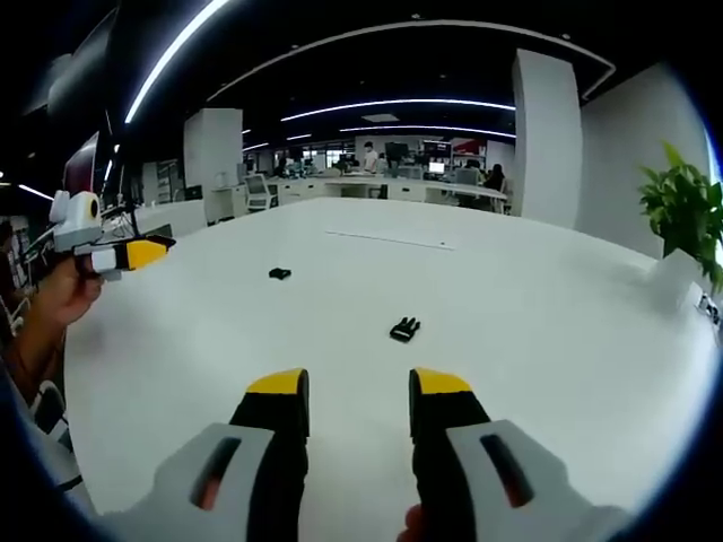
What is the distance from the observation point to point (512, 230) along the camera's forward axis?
2.078 ft

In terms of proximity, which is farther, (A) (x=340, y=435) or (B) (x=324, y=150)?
(B) (x=324, y=150)

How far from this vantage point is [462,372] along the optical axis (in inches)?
6.68

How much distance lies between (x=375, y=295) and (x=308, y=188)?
2.88 meters

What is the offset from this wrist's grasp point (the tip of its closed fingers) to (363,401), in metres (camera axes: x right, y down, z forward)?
(-0.009, 0.036, 0.021)

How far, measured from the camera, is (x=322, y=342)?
0.21 m

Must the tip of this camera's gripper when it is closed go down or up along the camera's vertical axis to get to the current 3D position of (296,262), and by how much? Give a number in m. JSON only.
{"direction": "up", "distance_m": 0.068}

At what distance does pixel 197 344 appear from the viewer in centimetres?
18.8

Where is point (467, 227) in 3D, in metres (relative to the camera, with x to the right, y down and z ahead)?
(0.308, -0.123, 0.634)

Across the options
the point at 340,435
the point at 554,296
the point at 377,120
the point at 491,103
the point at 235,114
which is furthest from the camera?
the point at 377,120

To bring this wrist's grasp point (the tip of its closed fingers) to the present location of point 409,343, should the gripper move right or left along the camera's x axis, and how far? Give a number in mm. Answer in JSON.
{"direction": "right", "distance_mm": 33}

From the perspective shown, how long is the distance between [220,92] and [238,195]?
2.15m

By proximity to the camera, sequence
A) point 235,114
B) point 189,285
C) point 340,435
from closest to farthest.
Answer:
1. point 340,435
2. point 189,285
3. point 235,114

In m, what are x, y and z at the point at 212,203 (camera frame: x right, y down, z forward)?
(-2.809, -1.269, 3.820)

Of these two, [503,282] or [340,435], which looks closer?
[340,435]

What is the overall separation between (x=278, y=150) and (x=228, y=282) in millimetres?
5917

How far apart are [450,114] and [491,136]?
106.7cm

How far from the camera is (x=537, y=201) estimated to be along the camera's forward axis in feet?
6.25

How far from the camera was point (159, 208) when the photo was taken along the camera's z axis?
1.65m

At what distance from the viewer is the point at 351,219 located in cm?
69.0

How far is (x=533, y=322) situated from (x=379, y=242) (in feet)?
1.09

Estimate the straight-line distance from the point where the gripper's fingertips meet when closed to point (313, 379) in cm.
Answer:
6.7

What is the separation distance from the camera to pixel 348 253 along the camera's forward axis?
42.2 cm

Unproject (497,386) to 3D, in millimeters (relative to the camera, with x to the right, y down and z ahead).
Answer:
(108, 92, 149)

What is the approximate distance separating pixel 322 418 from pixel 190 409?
102 millimetres

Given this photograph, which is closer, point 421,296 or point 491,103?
point 421,296

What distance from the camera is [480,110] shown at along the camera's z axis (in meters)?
3.59
